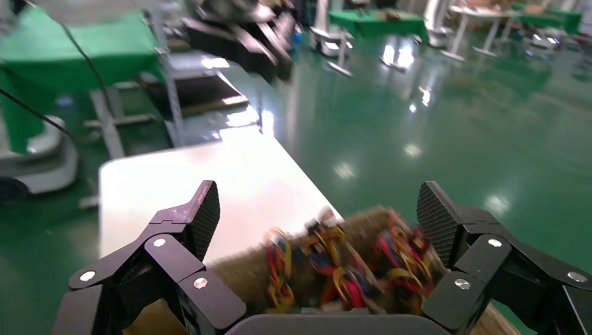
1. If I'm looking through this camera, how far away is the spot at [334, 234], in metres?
I'd say 0.389 metres.
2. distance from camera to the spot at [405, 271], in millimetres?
About 352 millimetres.
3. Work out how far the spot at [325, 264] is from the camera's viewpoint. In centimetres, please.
I'd say 37.9 centimetres.
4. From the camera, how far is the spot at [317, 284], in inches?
That's 17.3 inches.
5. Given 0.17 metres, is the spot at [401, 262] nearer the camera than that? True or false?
false
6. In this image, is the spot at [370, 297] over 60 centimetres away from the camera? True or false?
false
